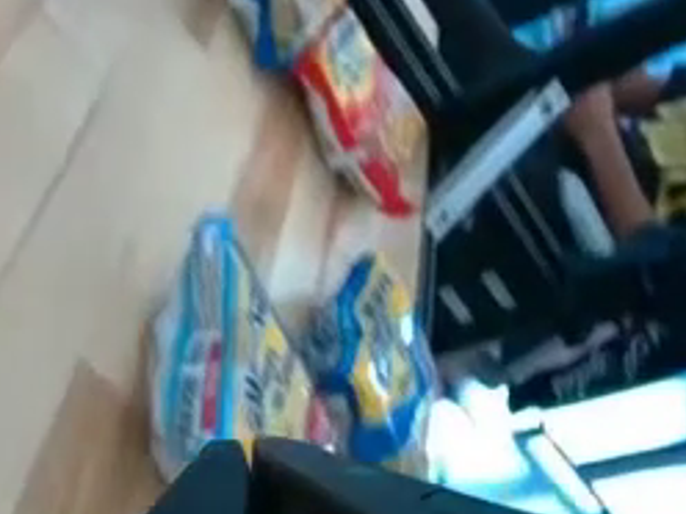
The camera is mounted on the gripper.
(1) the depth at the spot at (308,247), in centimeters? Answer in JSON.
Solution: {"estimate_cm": 53.0}
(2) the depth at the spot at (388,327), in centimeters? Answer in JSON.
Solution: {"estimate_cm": 45.8}
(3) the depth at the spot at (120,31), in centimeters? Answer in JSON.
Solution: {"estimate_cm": 43.2}
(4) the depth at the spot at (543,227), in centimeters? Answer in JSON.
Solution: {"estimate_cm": 88.0}
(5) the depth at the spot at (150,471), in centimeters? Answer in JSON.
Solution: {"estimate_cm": 33.8}
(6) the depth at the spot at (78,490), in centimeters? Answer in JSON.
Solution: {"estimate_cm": 30.1}
